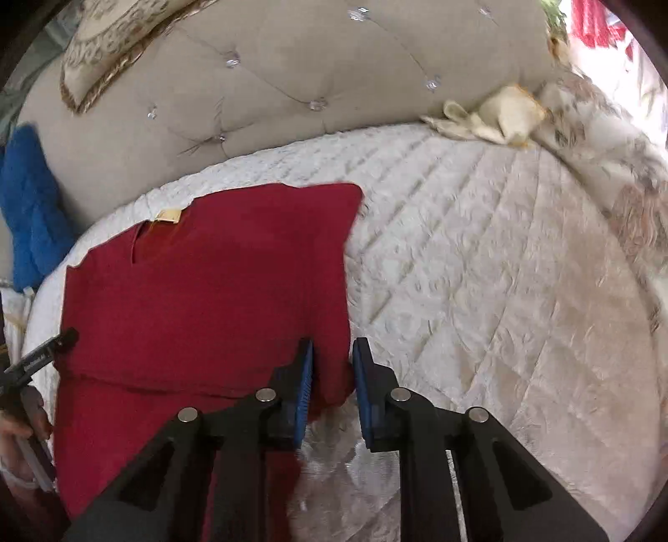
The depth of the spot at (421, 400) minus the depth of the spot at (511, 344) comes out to -4 cm.
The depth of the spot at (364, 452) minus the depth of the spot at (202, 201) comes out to -12 cm.
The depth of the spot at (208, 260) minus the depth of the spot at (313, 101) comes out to -10 cm.
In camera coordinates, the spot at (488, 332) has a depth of 12 cm.
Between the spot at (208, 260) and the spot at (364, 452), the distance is 16 cm.
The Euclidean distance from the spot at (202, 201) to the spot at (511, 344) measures 29 cm.
